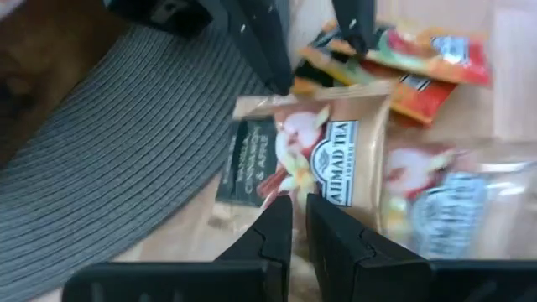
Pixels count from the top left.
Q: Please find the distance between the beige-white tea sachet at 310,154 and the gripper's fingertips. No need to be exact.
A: 2 cm.
